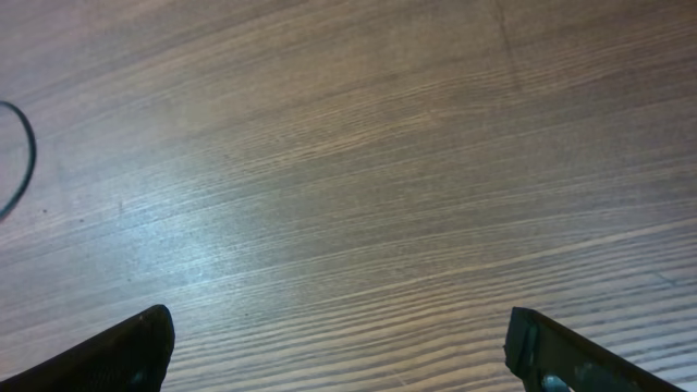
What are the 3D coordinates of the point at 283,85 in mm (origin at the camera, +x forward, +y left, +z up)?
(325, 56, 101)

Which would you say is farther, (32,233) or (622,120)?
(32,233)

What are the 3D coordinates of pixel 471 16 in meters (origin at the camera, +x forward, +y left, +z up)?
(0.304, -0.109, 0.155)

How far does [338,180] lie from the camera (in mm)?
303

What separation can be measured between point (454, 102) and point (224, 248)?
0.234 meters

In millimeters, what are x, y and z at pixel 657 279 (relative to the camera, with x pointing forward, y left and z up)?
(251, -224, -60)

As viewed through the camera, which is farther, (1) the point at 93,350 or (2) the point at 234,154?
(2) the point at 234,154

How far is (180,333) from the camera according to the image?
30.7 cm

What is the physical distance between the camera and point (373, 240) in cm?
29.0

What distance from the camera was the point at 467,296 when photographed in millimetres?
271

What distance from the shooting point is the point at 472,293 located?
27.1 cm

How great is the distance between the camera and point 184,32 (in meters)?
0.353

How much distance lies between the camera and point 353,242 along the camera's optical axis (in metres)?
0.293

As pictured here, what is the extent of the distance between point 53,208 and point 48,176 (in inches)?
1.36

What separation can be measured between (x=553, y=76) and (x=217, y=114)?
295 mm

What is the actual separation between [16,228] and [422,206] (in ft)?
1.315

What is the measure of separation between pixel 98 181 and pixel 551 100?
418 mm

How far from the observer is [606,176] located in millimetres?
267

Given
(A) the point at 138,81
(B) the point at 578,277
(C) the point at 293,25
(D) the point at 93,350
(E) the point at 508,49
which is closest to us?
(D) the point at 93,350

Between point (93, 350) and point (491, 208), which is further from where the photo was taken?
point (491, 208)

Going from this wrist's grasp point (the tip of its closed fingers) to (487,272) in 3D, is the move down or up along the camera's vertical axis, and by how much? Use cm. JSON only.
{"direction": "down", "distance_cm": 2.5}

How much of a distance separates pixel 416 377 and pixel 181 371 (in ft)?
0.653

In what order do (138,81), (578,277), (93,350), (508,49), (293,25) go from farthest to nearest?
1. (138,81)
2. (293,25)
3. (508,49)
4. (578,277)
5. (93,350)

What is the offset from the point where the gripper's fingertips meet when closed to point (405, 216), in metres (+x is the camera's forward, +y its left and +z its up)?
(0.194, -0.050, 0.018)

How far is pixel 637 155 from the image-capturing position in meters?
0.265

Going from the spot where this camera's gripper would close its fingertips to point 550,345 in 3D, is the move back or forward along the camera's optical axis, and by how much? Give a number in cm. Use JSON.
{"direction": "back", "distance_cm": 1.7}

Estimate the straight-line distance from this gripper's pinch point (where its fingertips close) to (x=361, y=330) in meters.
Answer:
0.201
